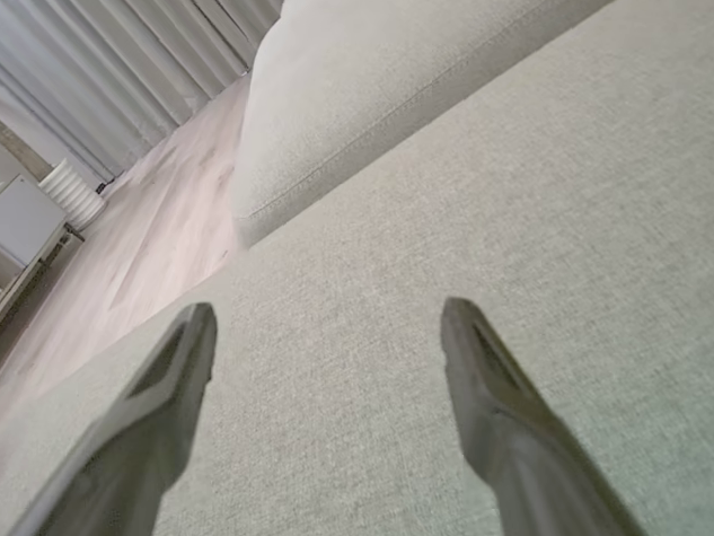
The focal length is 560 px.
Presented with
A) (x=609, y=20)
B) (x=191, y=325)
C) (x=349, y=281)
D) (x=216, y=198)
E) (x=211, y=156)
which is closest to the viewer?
(x=191, y=325)

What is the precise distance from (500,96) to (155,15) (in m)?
3.717

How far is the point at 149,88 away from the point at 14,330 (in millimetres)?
1915

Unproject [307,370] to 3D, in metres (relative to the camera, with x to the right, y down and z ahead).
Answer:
(-0.024, 0.049, 0.263)

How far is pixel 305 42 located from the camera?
94.9 centimetres

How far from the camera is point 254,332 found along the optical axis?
319mm

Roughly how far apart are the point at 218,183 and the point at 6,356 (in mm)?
1265

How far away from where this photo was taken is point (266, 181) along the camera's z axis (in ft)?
2.123

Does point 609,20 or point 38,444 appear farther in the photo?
point 38,444

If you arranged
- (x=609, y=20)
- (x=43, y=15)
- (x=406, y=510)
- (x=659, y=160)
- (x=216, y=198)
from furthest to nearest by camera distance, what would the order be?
1. (x=43, y=15)
2. (x=216, y=198)
3. (x=609, y=20)
4. (x=659, y=160)
5. (x=406, y=510)

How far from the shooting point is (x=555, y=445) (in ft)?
0.242

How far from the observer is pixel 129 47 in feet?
11.703

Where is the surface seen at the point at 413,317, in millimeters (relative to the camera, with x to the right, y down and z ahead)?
(24, 22, 244)

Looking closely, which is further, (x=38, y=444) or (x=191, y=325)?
(x=38, y=444)

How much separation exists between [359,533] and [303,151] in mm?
497

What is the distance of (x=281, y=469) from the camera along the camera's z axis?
228 millimetres

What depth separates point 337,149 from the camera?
606 millimetres

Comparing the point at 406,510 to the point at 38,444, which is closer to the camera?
the point at 406,510

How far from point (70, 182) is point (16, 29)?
1156mm

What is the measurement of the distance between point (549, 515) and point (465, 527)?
115 mm

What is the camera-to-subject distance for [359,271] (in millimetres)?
298

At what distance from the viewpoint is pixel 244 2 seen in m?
3.469

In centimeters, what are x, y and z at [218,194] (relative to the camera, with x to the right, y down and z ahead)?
(-51.6, -27.2, 203.8)
